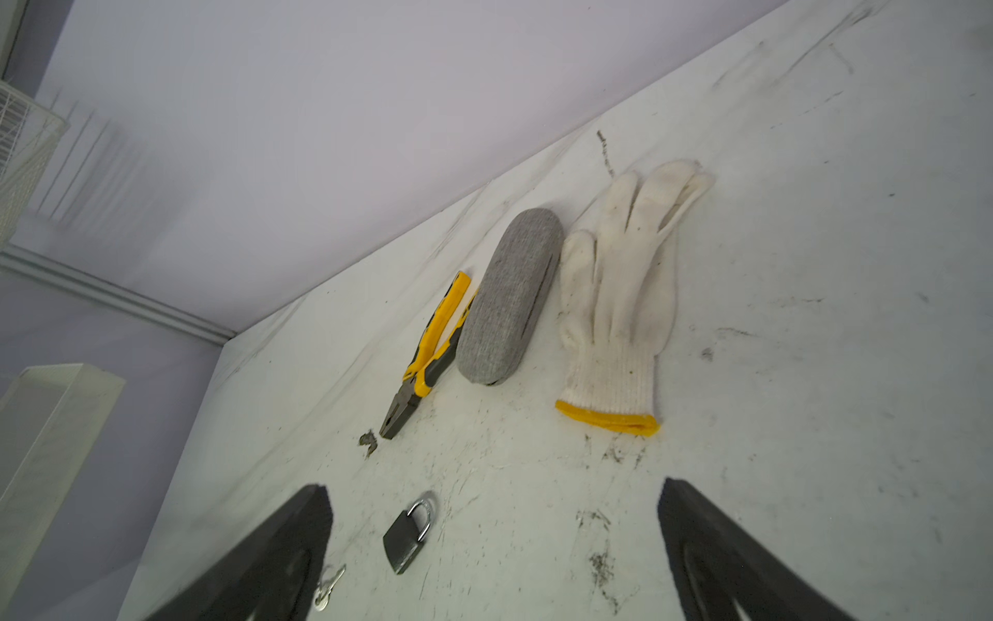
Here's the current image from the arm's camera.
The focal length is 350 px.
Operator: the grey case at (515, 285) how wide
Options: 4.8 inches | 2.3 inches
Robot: 2.3 inches
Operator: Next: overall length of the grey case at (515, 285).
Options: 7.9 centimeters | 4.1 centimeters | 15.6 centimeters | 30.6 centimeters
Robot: 15.6 centimeters
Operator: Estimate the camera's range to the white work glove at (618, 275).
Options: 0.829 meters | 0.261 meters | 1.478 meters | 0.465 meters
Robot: 0.261 meters
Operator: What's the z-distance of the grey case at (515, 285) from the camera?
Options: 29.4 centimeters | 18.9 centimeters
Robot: 29.4 centimeters
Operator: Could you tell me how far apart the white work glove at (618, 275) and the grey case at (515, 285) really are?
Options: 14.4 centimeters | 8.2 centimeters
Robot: 8.2 centimeters
